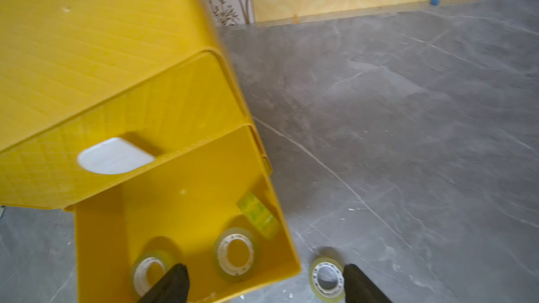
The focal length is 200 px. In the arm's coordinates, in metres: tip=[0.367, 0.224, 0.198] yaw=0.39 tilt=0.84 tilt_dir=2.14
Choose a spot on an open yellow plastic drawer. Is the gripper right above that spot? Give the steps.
Open yellow plastic drawer: pixel (100, 243)
Spot straight below the gripper: (289, 254)
Gap right in the image ≈ -0.180 m
Gap up in the image ≈ 0.010 m
Image right, in the arm's axes = (cos(yaw), sin(yaw)) = (cos(0.39), sin(0.39)) = (0.925, 0.380)
Image up, in the arm's axes = (-sin(yaw), cos(yaw)) = (-0.380, 0.925)
Move = gap right * image right + gap up * image up = -0.180 * (0.925, 0.380) + 0.010 * (-0.380, 0.925) = (-0.170, -0.059) m
Target = tip + move = (0.367, 0.224) + (-0.170, -0.059) = (0.197, 0.165) m
Distance to move = sqrt((-0.170)^2 + (-0.059)^2) = 0.180 m
Lined up (within 0.02 m)? 0.180 >= 0.02, so no
